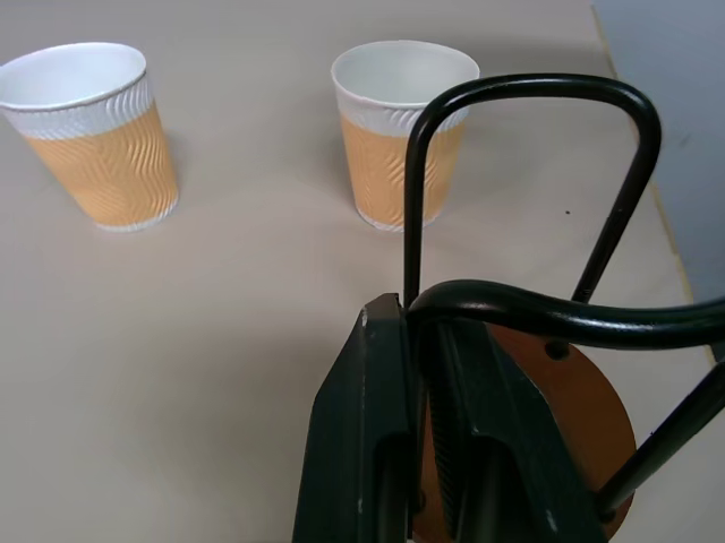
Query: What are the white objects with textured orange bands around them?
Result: They are disposable paper cups.
Query: Tell me: the spot at pixel 344,129 or the spot at pixel 706,518, which is nearer the camera?
Result: The spot at pixel 706,518
Query: If I'm looking through this camera, how far away is the spot at pixel 662,210?
Result: 10.5 in
Query: Ranking the paper cups at pixel 96,136 and the spot at pixel 192,167 by distance from the camera, which comes out farther?
Result: The spot at pixel 192,167
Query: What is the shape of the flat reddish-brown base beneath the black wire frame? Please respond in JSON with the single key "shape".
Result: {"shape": "round"}
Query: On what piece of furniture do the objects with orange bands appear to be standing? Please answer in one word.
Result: Table
Query: Tell me the distance from the camera to the spot at pixel 426,315.
Result: 3.0 in
